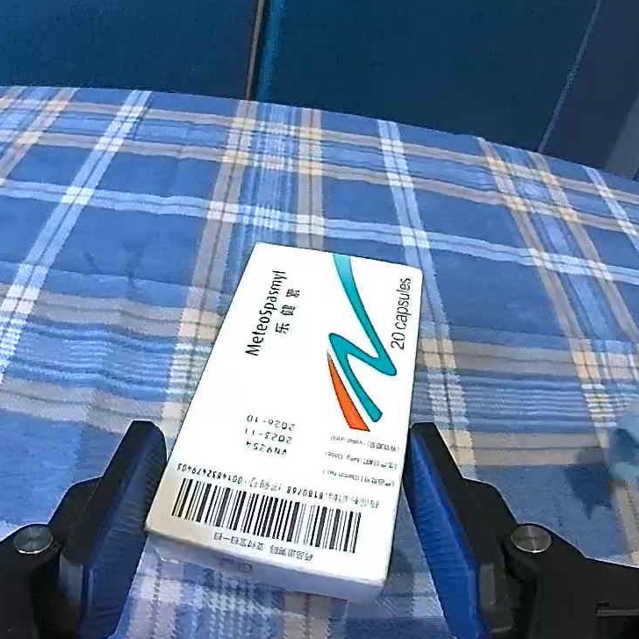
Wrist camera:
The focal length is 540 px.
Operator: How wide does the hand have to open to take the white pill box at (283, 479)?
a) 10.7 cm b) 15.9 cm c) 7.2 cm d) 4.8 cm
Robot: d) 4.8 cm
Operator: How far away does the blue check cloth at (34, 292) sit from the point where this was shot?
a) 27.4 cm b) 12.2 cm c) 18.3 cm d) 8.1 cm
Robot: c) 18.3 cm
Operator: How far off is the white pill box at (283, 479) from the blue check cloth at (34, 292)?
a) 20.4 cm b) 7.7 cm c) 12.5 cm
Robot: c) 12.5 cm
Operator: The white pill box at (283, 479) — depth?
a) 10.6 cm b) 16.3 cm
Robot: a) 10.6 cm
